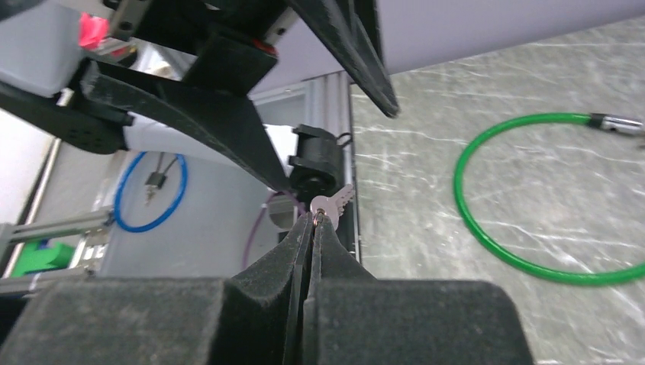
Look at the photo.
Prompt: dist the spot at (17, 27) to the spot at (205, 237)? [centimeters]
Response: My estimate is 40.0 cm.

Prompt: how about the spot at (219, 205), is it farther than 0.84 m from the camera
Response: nope

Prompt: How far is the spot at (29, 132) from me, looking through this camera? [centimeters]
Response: Somewhere near 227.7 cm.

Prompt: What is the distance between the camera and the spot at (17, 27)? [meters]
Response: I'd say 0.263 m.

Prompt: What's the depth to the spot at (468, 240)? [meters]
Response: The spot at (468, 240) sits about 0.457 m away.

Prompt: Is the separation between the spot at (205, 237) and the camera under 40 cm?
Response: nope

